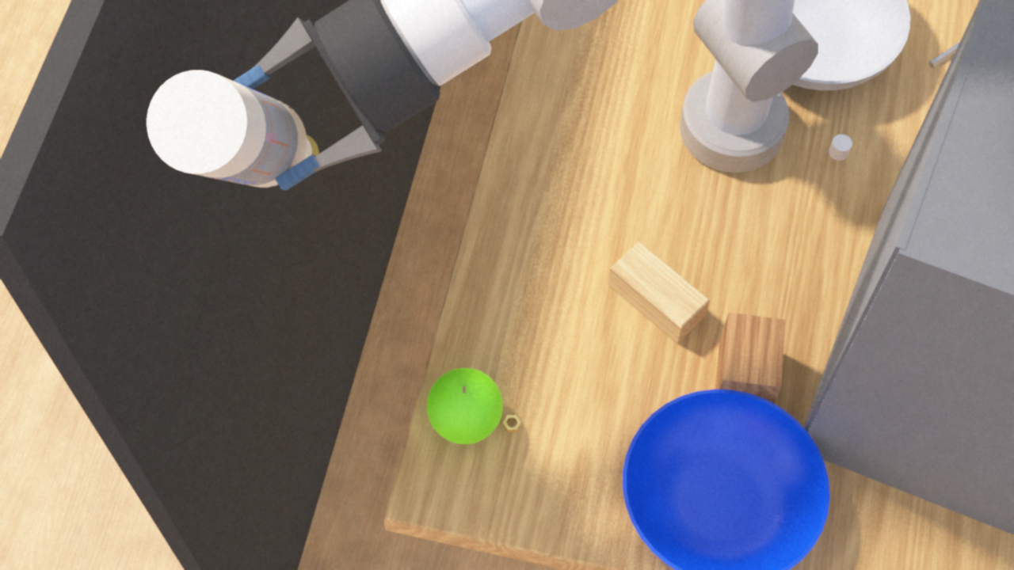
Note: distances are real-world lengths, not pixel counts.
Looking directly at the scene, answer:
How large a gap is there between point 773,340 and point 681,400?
89mm

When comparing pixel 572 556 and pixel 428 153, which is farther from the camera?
pixel 428 153

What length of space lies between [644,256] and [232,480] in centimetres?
49.4

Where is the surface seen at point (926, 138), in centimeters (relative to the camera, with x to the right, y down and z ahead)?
(29.7, -10.4, 106.5)

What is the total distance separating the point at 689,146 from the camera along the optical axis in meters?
1.352

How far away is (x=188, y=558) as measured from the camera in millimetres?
1412

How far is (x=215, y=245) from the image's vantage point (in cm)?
127.1

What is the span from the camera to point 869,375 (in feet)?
3.530

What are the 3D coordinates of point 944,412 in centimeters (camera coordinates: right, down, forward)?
(31.3, 9.2, 107.7)

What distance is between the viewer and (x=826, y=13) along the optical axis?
1.429m

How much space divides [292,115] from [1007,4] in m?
0.487

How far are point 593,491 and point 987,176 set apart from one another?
1.383 ft

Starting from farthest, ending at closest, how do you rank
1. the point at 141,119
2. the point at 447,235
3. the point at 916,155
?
the point at 447,235 → the point at 916,155 → the point at 141,119

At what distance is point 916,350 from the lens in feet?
3.343

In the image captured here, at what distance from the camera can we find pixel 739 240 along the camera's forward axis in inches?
51.99

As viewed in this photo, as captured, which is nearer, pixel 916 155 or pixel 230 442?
pixel 916 155

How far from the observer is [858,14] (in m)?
1.422
